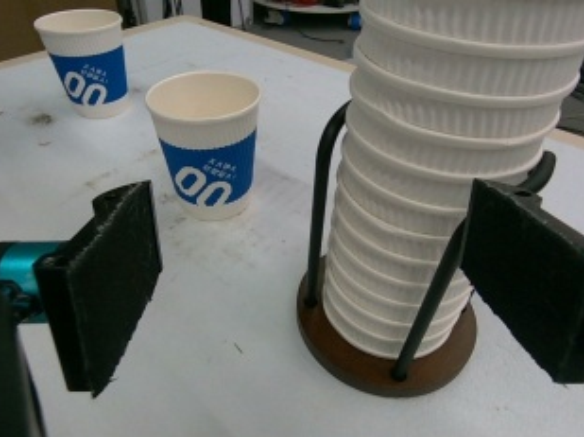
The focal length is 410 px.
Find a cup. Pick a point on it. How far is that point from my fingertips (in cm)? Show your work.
Where the fingertips would meet: at (310, 250), depth ≈ 11.2 cm
Cup: at (78, 33), depth ≈ 37.4 cm
Forward = object depth − fingertip depth = 37.4 − 11.2 = 26.2 cm
Right of the fingertips ≈ -19.2 cm
Down from the fingertips ≈ -18.4 cm
Distance = √(forward² + right² + down²) = √(26.2² + (-19.2)² + (-18.4)²) = 37.3 cm
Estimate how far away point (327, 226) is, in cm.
31.8
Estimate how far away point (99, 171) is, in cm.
36.9
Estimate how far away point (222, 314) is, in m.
0.255
